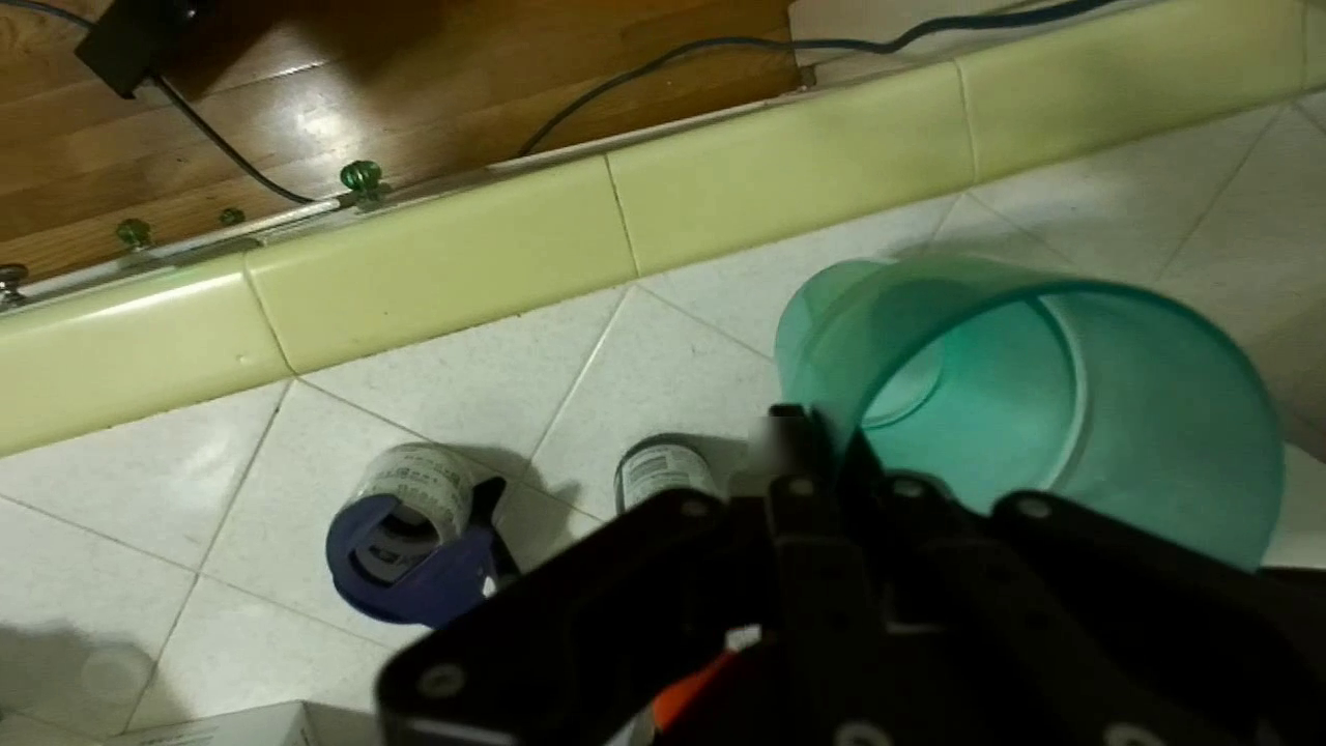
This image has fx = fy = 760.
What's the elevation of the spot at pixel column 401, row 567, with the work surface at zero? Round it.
roughly 5cm

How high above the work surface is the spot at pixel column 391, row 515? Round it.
roughly 4cm

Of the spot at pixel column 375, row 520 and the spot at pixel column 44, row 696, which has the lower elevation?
the spot at pixel column 44, row 696

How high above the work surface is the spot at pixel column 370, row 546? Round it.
roughly 5cm

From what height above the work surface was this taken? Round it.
roughly 33cm

